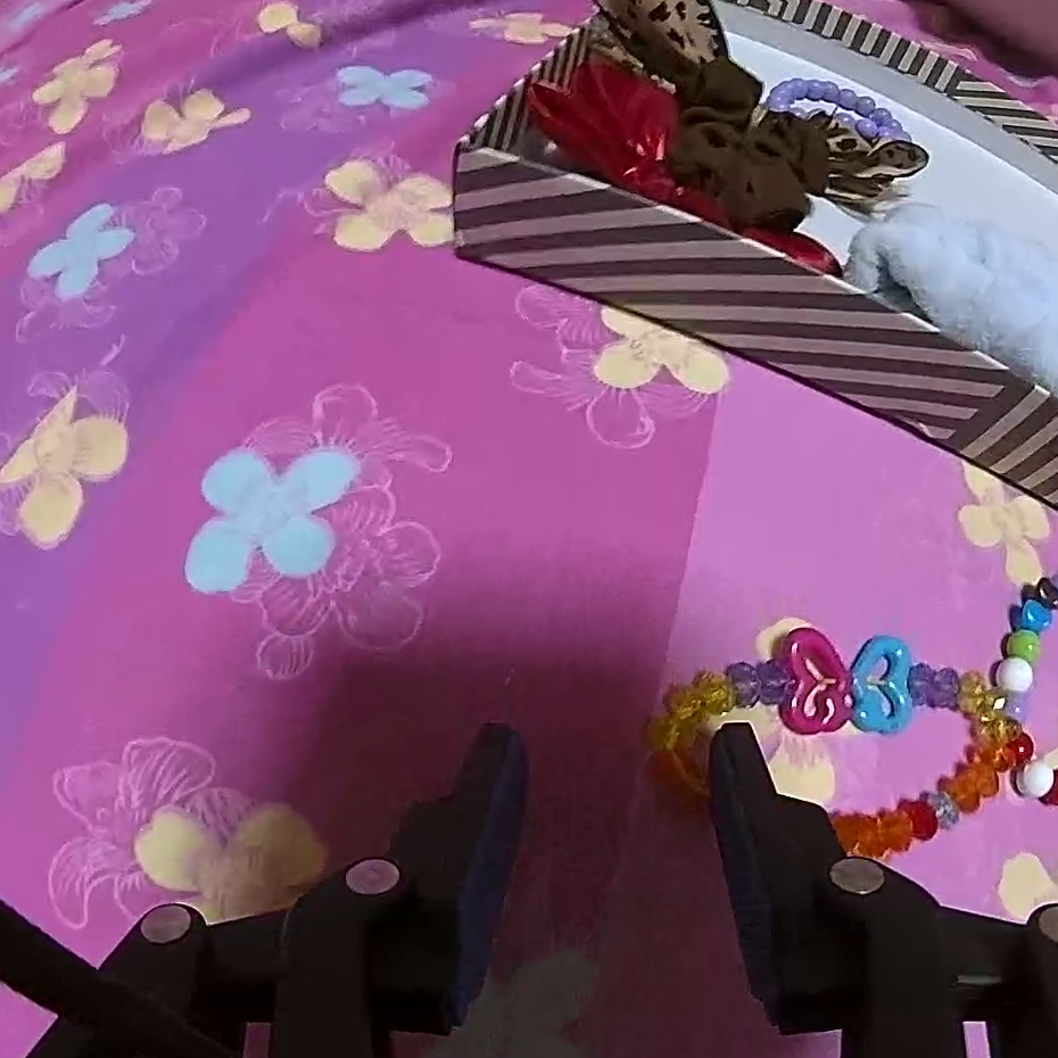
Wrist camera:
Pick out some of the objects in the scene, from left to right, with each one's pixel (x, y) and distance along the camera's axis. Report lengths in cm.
- red satin scrunchie: [617, 125]; 17.1 cm
- brown hair scrunchie: [766, 172]; 17.2 cm
- colorful star bead bracelet: [811, 689]; 14.4 cm

